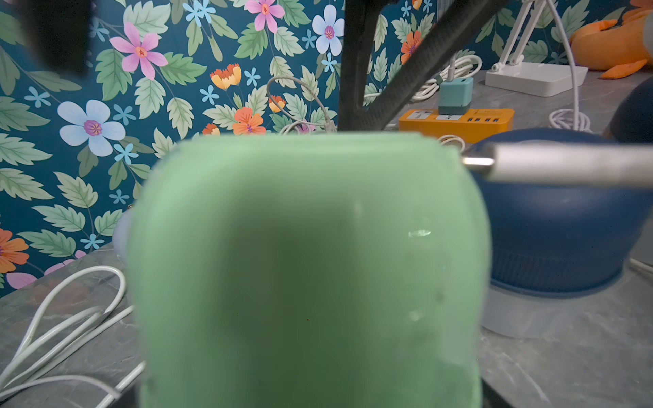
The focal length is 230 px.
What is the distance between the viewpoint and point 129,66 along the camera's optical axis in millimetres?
386

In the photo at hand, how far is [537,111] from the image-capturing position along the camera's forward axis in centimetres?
37.1

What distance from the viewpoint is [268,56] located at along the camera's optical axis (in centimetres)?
47.1

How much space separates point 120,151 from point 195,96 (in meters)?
0.17

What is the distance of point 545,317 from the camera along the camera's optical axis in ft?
0.46

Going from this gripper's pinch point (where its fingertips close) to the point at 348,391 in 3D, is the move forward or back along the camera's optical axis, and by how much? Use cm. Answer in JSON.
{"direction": "back", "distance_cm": 3.5}

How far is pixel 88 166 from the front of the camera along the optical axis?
0.41 m

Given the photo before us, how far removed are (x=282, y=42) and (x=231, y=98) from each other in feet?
0.49

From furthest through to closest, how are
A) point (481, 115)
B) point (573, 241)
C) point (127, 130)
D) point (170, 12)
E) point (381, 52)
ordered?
point (381, 52)
point (127, 130)
point (170, 12)
point (481, 115)
point (573, 241)

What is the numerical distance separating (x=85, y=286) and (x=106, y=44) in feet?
1.19

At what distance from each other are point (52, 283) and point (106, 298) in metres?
0.18

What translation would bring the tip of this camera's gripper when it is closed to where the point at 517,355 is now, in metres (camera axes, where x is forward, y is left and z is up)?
(0.058, -0.136, -0.044)

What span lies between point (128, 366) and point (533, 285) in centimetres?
34.7

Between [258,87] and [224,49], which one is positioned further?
[258,87]

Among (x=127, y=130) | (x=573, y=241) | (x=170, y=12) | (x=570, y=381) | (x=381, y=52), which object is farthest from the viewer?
(x=381, y=52)

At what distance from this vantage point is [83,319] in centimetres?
30.3

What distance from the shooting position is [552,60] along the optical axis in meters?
0.51

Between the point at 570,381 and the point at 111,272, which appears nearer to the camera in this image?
the point at 570,381

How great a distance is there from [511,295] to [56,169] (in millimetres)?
635

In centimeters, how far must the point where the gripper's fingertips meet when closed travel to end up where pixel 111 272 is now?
42.9

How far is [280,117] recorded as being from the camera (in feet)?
1.74

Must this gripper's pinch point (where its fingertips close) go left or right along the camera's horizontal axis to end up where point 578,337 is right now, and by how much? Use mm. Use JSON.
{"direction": "right", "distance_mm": 175}

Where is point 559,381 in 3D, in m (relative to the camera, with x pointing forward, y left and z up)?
(0.139, -0.149, -0.100)

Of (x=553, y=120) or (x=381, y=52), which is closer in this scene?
(x=553, y=120)

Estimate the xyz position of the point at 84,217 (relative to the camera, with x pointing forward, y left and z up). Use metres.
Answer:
(0.441, 0.448, -0.021)

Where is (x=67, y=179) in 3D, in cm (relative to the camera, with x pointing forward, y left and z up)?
(40.8, 44.3, 4.5)

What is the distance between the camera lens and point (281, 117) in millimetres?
531
